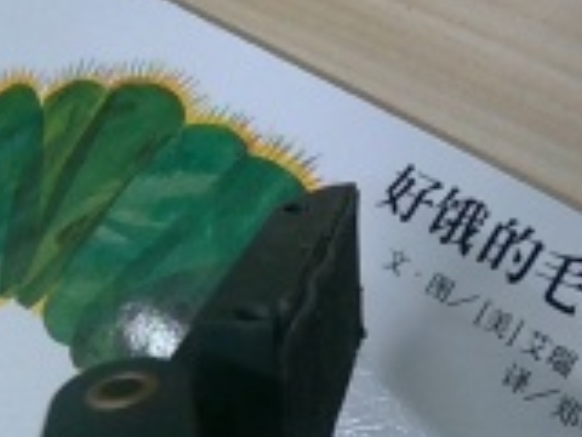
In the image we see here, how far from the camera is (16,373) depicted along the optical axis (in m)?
0.169

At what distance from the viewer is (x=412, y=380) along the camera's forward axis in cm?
13.0

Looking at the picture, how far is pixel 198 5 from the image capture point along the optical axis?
0.180m

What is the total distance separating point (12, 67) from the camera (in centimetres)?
19.8

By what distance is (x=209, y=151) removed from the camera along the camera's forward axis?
0.162 m

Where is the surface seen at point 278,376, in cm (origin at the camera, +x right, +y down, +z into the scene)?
(-0.1, 1.4, 7.3)

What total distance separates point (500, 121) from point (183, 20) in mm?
78

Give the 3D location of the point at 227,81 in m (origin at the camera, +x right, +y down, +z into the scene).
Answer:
(-0.012, -0.028, 0.168)

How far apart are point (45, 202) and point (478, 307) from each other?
9.6 centimetres

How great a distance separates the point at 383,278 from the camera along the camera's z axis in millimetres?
138

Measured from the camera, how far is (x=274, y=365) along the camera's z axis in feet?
0.239

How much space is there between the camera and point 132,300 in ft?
0.523

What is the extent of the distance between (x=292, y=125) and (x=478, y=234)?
1.77 inches

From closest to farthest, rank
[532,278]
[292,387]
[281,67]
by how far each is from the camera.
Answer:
1. [292,387]
2. [532,278]
3. [281,67]

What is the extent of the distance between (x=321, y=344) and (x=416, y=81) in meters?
0.076

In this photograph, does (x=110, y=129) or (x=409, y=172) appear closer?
(x=409, y=172)

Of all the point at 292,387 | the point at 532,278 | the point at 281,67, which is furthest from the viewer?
the point at 281,67

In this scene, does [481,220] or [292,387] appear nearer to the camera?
[292,387]

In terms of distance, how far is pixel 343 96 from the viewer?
0.501 feet

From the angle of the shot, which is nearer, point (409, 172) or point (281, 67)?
point (409, 172)

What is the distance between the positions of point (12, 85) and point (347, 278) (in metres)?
0.127

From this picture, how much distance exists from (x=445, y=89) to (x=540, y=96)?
0.018 m

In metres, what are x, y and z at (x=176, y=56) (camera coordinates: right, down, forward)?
(-0.023, -0.035, 0.177)
